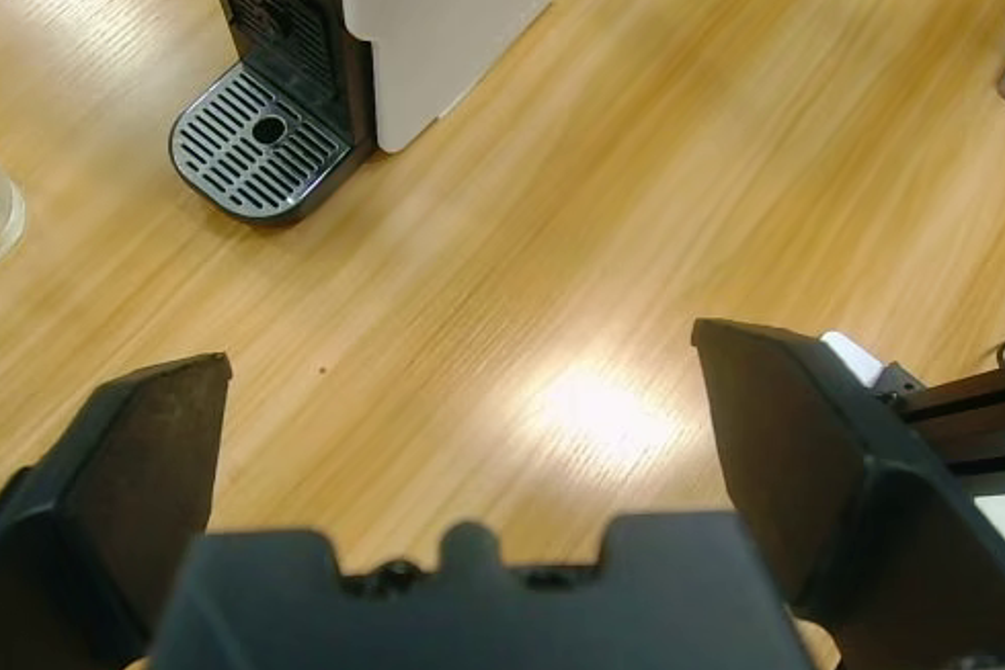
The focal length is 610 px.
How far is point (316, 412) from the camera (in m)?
0.338
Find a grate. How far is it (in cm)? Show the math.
Pixel: (253, 150)
Opposite edges: (198, 100), (306, 197)
Span in the image = sqrt((306 - 198)**2 + (197 - 100)**2) = 145 px
Physical span ~ 8.3 cm
Depth = focal length * physical span / span in the image = 610 * 8.3 / 145 = 34.9 cm
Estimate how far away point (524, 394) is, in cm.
35.2
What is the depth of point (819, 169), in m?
0.404
